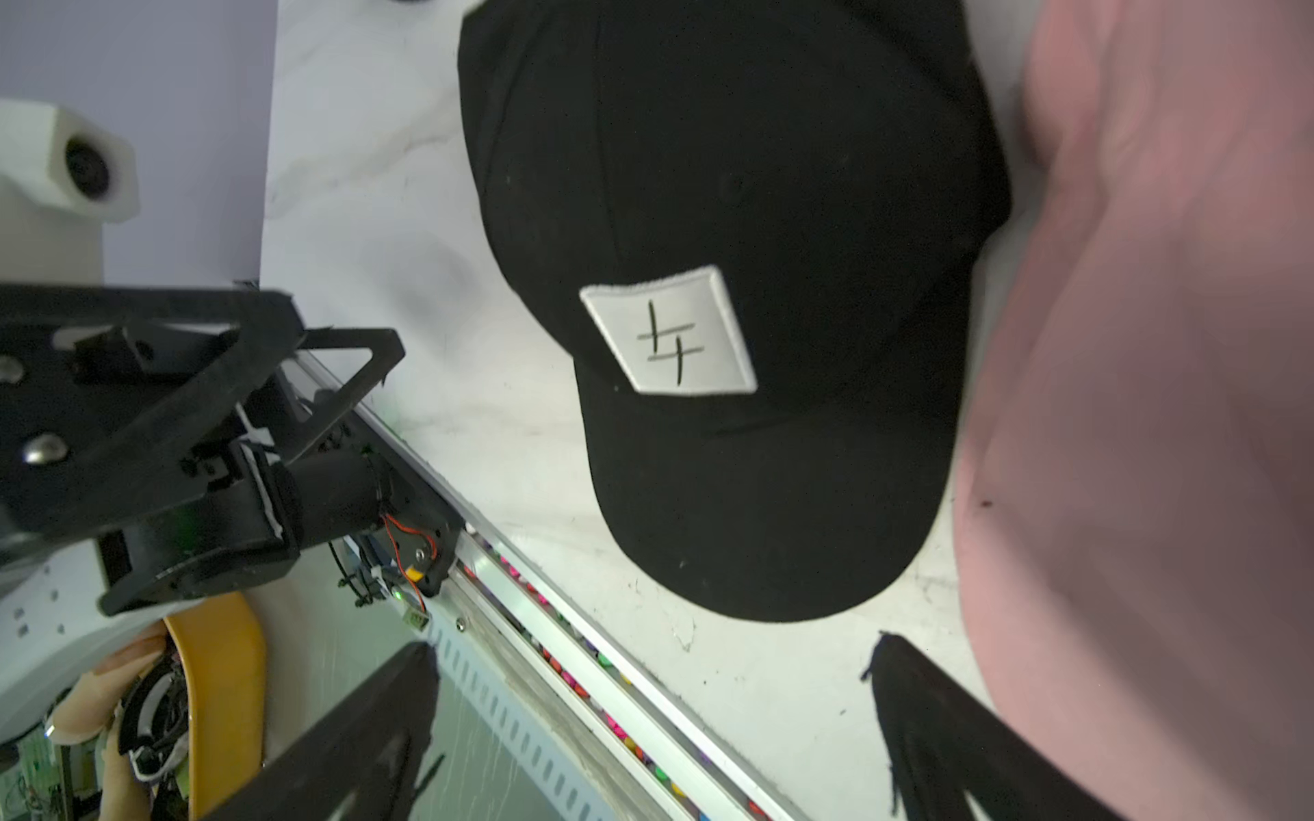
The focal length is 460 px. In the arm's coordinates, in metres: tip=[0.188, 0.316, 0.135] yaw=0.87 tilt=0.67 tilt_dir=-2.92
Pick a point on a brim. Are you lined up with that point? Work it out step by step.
Brim: pixel (777, 520)
Where the gripper would land if lowered straight down: (798, 513)
Error right in the picture ≈ -0.008 m
Error up in the picture ≈ -0.004 m
Picture right, in the arm's axes = (cos(yaw), sin(yaw)) = (cos(0.87), sin(0.87)) = (0.645, 0.764)
Picture up, in the arm's axes = (-sin(yaw), cos(yaw)) = (-0.764, 0.645)
Move = error right · picture right + error up · picture up = -0.008 · (0.645, 0.764) + (-0.004) · (-0.764, 0.645) = (-0.002, -0.009) m
Goal = tip + move = (0.188, 0.316) + (-0.002, -0.009) = (0.186, 0.307) m
Length of the move = √((-0.002)² + (-0.009)²) = 0.009 m
Lined up (within 0.02 m)? 0.009 < 0.02, so yes
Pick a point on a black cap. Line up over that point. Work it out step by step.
Black cap: pixel (714, 126)
Where the gripper would land if lowered straight down: (798, 513)
Error right in the picture ≈ -0.010 m
Error up in the picture ≈ 0.120 m
Picture right, in the arm's axes = (cos(yaw), sin(yaw)) = (cos(0.87), sin(0.87)) = (0.645, 0.764)
Picture up, in the arm's axes = (-sin(yaw), cos(yaw)) = (-0.764, 0.645)
Move = error right · picture right + error up · picture up = -0.010 · (0.645, 0.764) + 0.120 · (-0.764, 0.645) = (-0.098, 0.070) m
Goal = tip + move = (0.188, 0.316) + (-0.098, 0.070) = (0.090, 0.386) m
Length of the move = √((-0.098)² + 0.070²) = 0.120 m
Lined up already (within 0.02 m)? 0.120 ≥ 0.02, so no
